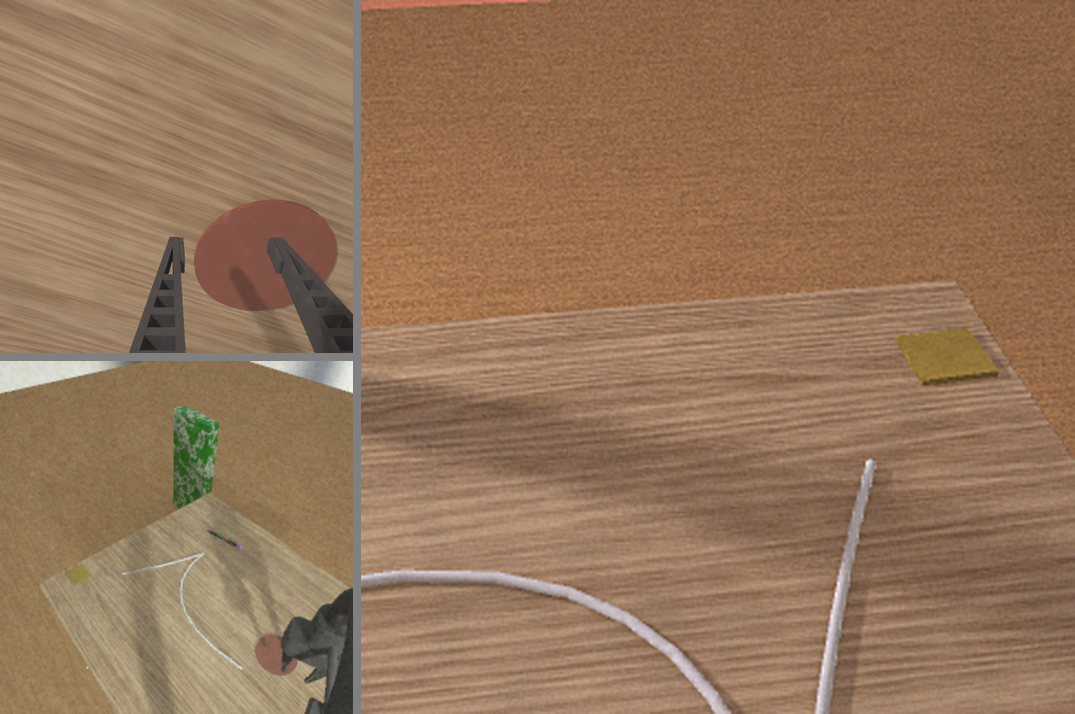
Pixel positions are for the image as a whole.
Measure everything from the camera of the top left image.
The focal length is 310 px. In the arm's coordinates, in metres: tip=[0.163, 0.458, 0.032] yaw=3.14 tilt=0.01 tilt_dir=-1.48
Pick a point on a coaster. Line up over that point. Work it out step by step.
Coaster: pixel (245, 257)
Spot straight below the gripper: (211, 192)
Gap right in the picture ≈ 0.027 m
Gap up in the picture ≈ -0.050 m
Picture right, in the arm's axes = (cos(yaw), sin(yaw)) = (cos(3.14), sin(3.14)) = (-1.000, 0.002)
Picture up, in the arm's axes = (-sin(yaw), cos(yaw)) = (-0.002, -1.000)
Move = gap right × picture right + gap up × picture up = 0.027 × (-1.000, 0.002) + (-0.050) × (-0.002, -1.000) = (-0.027, 0.050) m
New position = tip + move = (0.163, 0.458) + (-0.027, 0.050) = (0.136, 0.508) m
Distance to move = √((-0.027)² + 0.050²) = 0.057 m
Lined up before moving (within 0.02 m)? 0.057 ≥ 0.02, so no
